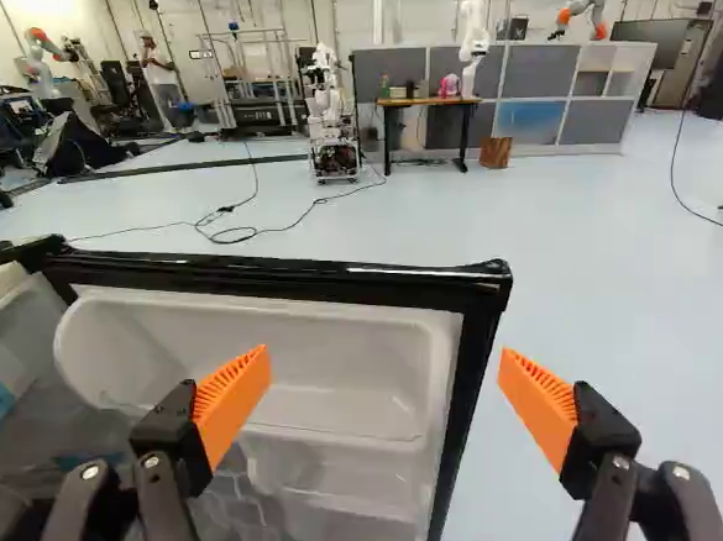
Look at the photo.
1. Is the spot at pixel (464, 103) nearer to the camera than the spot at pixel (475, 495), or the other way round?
Going with the spot at pixel (475, 495).
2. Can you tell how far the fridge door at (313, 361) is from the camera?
The camera is 0.31m from the fridge door at (313, 361).
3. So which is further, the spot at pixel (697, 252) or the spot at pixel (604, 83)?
The spot at pixel (604, 83) is the more distant one.
